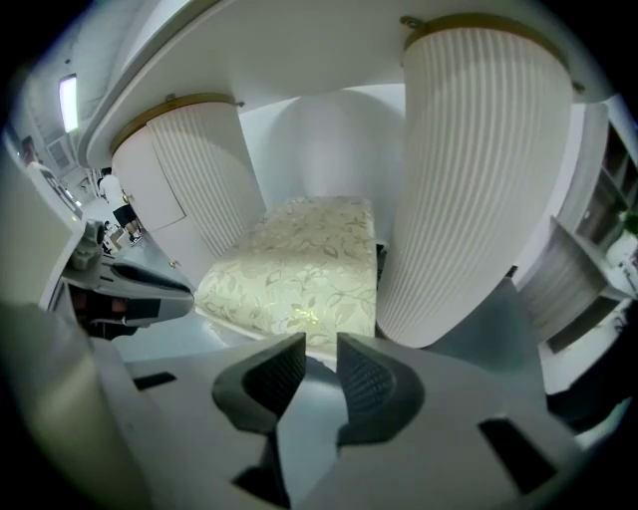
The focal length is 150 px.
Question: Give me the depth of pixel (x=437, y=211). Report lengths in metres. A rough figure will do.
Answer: approx. 0.18 m

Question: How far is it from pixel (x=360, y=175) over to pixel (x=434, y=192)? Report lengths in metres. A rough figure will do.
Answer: approx. 0.43 m

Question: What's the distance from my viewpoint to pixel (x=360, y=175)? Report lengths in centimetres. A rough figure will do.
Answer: approx. 54 cm

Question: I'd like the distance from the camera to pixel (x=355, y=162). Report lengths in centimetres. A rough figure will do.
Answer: approx. 52 cm

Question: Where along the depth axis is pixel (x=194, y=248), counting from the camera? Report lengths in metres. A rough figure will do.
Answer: approx. 0.32 m

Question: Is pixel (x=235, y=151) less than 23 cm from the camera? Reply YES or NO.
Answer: NO

